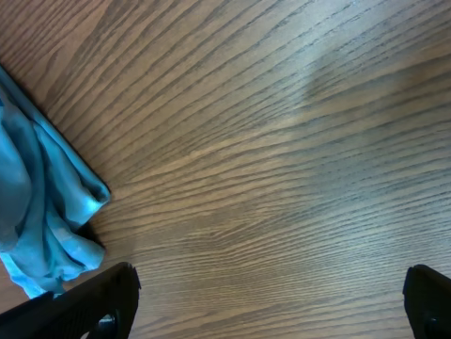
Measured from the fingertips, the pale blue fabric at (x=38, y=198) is 0.290 meters away.
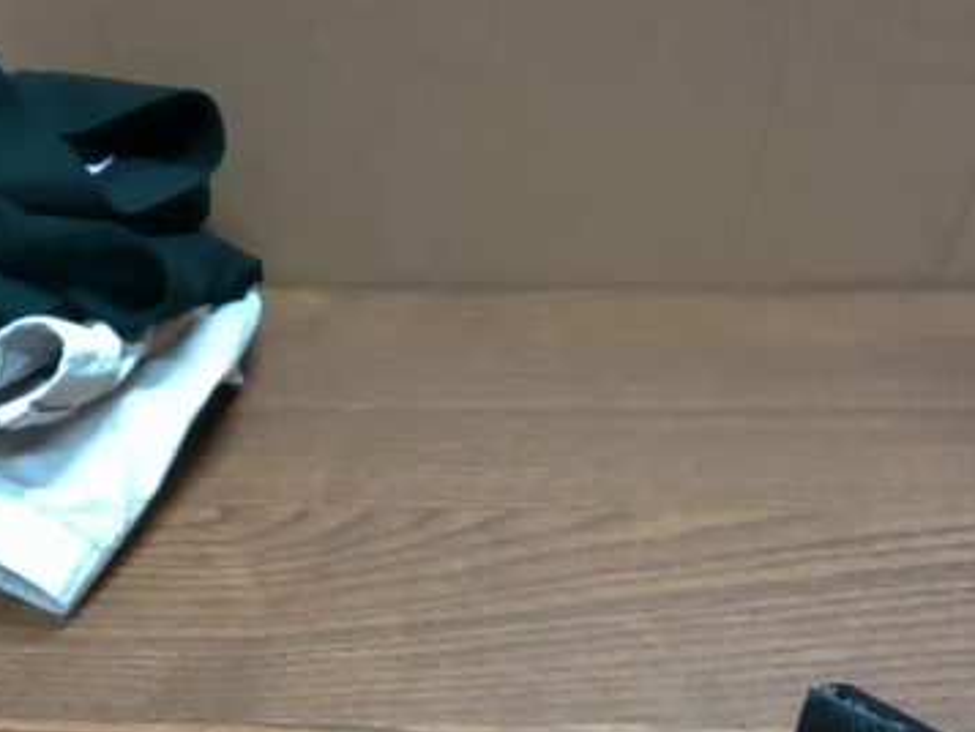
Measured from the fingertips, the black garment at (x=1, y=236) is 0.318 meters away.
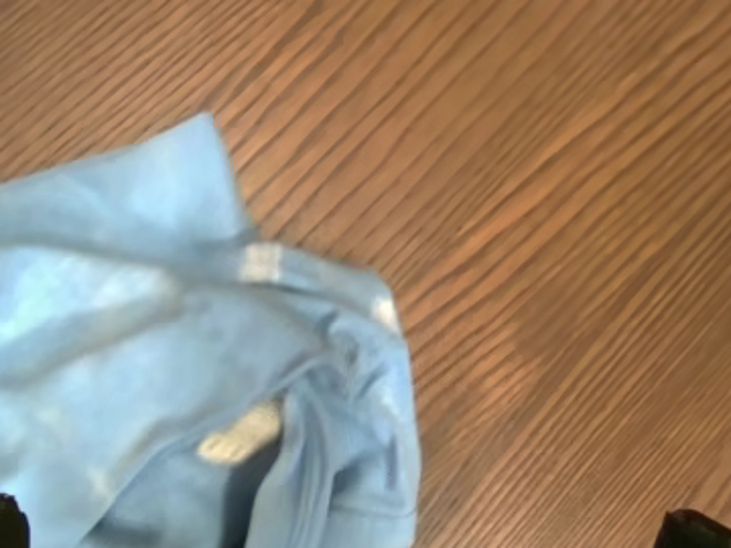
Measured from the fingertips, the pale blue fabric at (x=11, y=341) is 0.179 meters away.
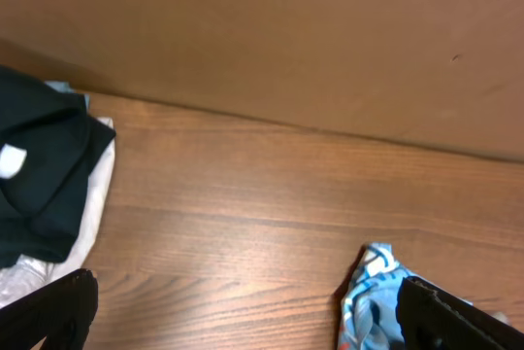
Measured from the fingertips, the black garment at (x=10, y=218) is 0.295 meters away.
